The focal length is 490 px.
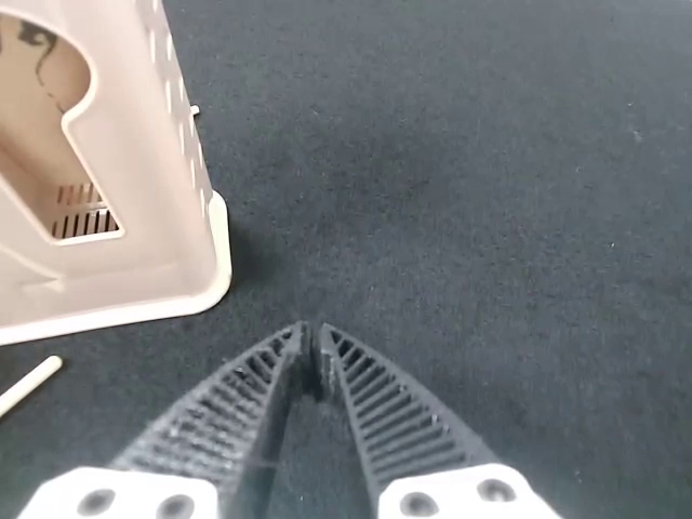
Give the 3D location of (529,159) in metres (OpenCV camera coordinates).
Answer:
(0.100, -0.049, 0.260)

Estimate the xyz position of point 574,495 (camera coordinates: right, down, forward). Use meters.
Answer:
(0.081, 0.084, 0.171)

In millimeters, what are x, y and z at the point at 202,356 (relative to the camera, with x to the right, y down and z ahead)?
(-54, 41, 195)

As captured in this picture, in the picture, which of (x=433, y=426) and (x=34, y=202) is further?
(x=34, y=202)

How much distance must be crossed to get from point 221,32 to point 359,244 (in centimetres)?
18.9

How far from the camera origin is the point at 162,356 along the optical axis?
194 millimetres

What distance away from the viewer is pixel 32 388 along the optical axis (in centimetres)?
18.4

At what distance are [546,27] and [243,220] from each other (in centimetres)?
24.4

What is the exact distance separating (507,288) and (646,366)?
0.060 metres

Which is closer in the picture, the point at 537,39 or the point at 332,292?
the point at 332,292

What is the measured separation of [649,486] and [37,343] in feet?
0.772

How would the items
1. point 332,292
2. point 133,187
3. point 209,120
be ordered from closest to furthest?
point 133,187, point 332,292, point 209,120

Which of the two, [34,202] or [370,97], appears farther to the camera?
[370,97]

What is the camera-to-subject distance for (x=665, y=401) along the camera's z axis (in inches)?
7.45

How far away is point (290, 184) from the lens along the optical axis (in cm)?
24.9

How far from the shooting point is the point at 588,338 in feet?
0.665

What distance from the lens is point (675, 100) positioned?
0.953 ft

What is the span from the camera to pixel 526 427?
0.601 feet

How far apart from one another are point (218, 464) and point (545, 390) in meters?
0.146

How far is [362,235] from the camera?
0.231 m

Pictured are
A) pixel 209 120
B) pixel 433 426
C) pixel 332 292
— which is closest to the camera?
pixel 433 426

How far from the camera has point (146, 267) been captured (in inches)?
7.35

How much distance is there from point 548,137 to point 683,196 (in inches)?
2.82
